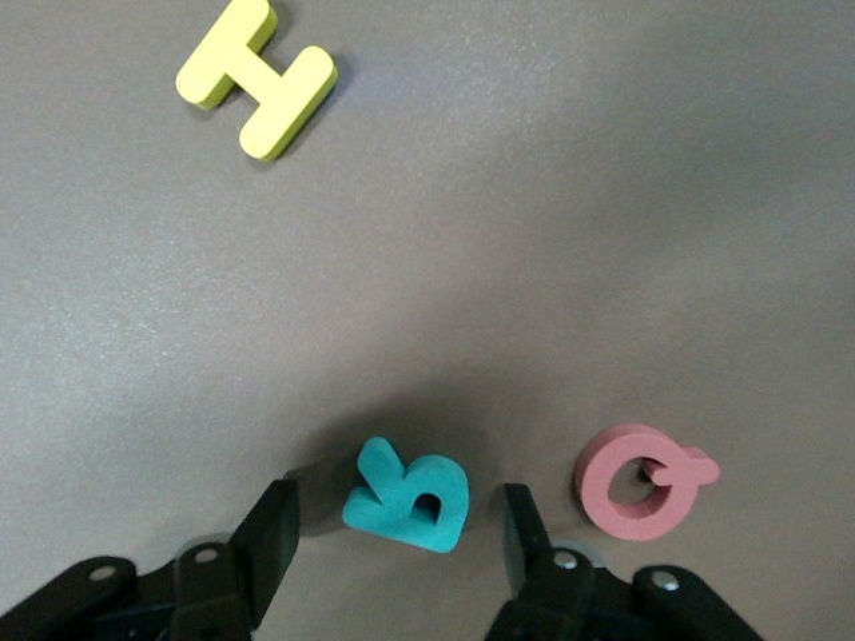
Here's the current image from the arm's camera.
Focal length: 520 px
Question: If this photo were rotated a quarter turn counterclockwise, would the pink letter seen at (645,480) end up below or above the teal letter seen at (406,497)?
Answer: above

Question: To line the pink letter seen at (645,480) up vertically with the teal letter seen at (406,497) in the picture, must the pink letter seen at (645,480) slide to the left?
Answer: yes

